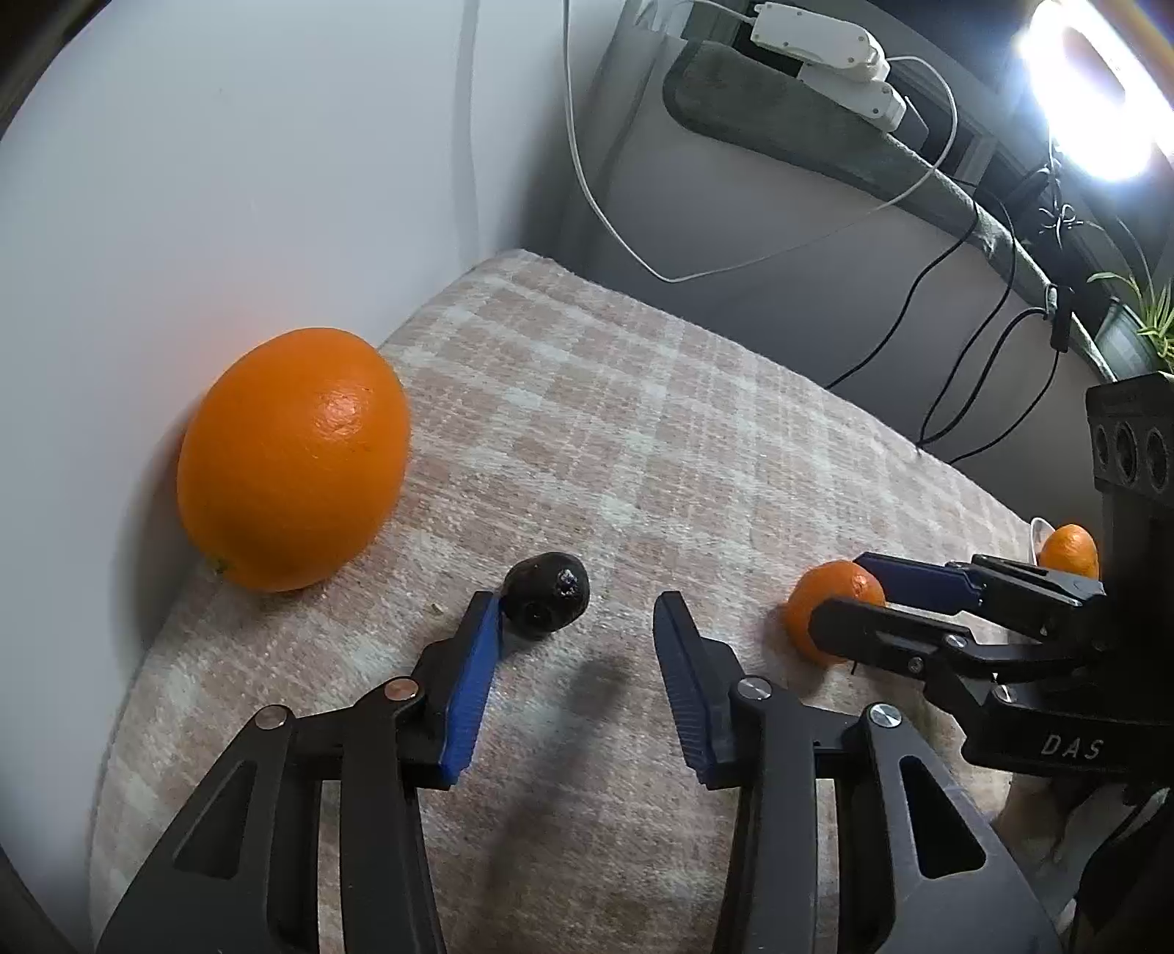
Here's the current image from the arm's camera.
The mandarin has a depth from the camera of five inches.
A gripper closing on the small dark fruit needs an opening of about one inch.
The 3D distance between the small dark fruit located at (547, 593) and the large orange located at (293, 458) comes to three inches.
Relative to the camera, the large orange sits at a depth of three inches.
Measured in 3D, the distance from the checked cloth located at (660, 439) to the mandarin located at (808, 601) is four inches.
